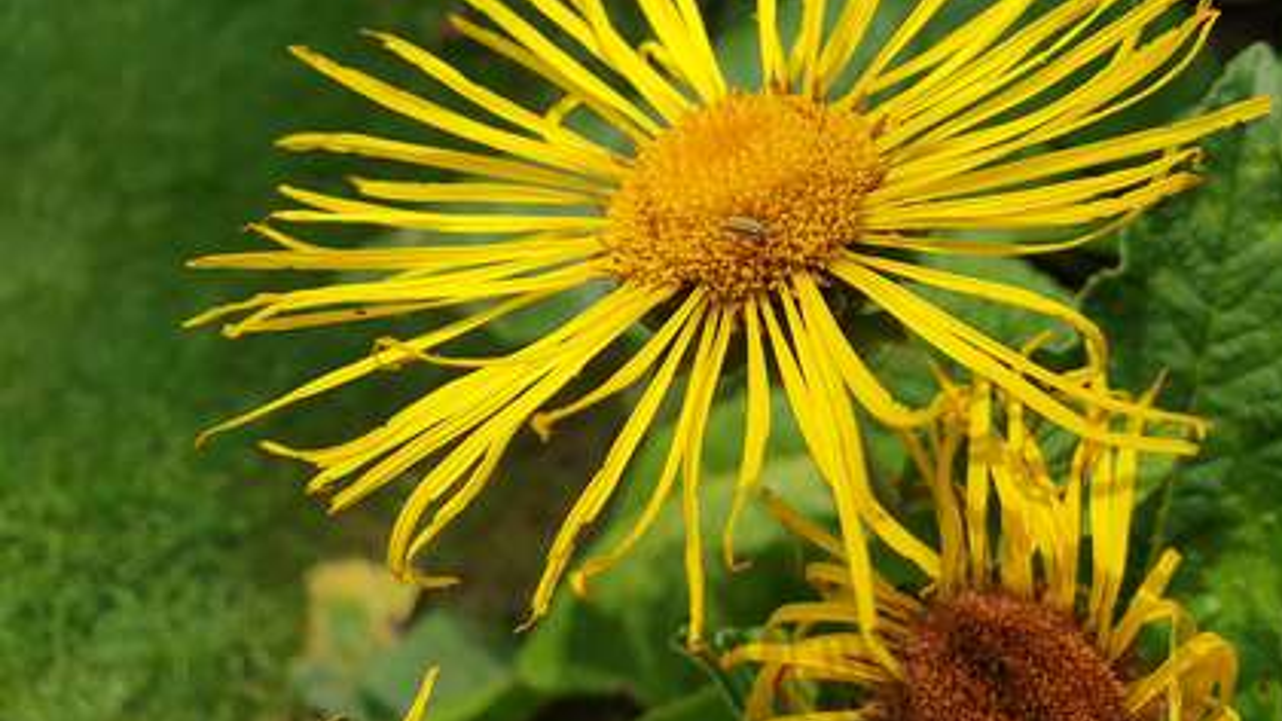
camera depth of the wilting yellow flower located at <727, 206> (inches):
8.8
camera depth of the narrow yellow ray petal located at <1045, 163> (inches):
8.3
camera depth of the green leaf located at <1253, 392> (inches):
9.7
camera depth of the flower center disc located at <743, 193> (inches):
8.8
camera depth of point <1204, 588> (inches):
9.7
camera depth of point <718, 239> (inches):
8.7
